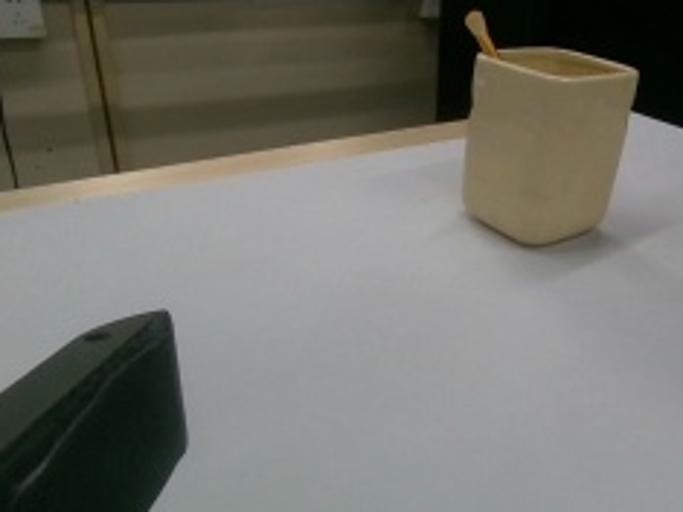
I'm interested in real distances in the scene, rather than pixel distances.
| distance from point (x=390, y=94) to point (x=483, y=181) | 153 centimeters |
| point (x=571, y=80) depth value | 35 centimeters |
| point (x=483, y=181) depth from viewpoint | 41 centimeters |
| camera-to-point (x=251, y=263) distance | 38 centimeters |
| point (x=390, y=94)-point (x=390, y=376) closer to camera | point (x=390, y=376) |
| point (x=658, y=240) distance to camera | 42 centimeters |
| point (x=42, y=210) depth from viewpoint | 44 centimeters |
